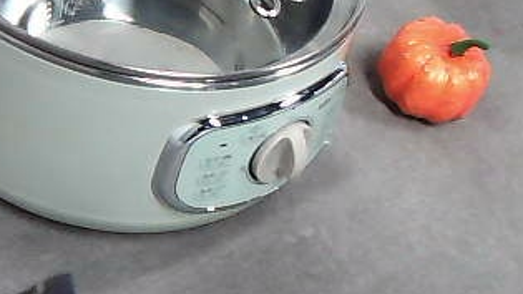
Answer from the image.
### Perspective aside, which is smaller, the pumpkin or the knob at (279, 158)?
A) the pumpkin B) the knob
B)

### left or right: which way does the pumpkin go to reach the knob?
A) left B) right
A)

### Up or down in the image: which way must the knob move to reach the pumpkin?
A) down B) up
B)

